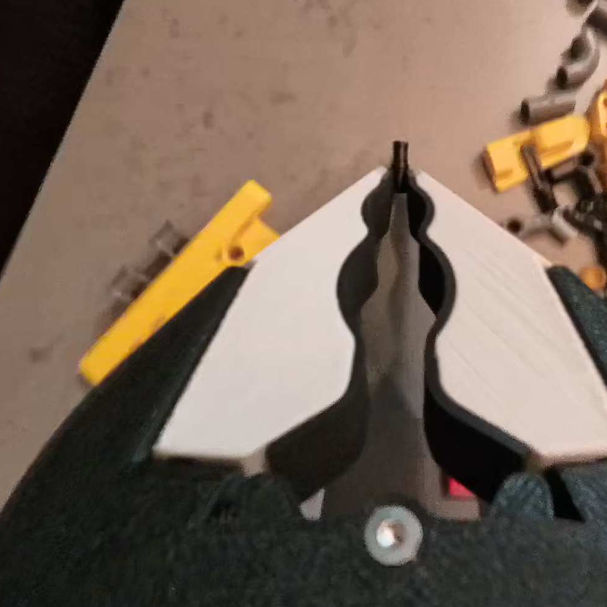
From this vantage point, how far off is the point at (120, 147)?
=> 0.166 metres
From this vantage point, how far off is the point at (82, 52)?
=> 0.213 metres
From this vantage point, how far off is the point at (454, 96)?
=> 0.151 metres
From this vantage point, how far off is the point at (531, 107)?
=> 0.140 metres
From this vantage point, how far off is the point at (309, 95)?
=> 0.158 metres
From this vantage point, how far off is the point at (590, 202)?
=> 0.141 metres
